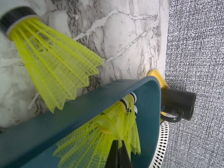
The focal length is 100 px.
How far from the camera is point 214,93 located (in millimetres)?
319

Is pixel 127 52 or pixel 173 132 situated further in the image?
pixel 173 132

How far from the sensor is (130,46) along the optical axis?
0.19 meters

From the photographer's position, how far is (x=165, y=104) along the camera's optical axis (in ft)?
0.99

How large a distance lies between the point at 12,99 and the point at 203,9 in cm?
46.7

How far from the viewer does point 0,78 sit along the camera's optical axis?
3.25 inches

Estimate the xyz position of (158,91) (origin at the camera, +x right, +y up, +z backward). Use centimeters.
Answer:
(7.9, -1.1, -16.5)

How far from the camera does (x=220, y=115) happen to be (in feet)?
1.03

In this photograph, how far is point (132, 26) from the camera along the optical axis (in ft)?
0.62

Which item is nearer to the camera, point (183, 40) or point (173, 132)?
point (183, 40)

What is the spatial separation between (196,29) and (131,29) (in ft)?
0.91

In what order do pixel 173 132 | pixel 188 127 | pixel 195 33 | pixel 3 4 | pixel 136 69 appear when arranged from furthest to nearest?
pixel 173 132 > pixel 188 127 > pixel 195 33 > pixel 136 69 > pixel 3 4

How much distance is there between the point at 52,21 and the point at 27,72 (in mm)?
52

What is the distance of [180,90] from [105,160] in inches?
11.70

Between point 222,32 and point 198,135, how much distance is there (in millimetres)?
337

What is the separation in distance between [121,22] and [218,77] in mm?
360

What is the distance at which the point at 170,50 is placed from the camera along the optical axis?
1.196ft

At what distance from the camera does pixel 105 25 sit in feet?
0.48

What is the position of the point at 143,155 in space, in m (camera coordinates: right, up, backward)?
(0.059, -0.125, -0.180)

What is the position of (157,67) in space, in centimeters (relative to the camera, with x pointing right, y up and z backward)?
(13.6, 4.6, -29.3)

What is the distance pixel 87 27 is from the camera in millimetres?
128

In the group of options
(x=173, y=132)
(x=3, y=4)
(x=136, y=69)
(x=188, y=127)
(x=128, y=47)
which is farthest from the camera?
(x=173, y=132)

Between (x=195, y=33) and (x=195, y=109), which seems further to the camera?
(x=195, y=109)
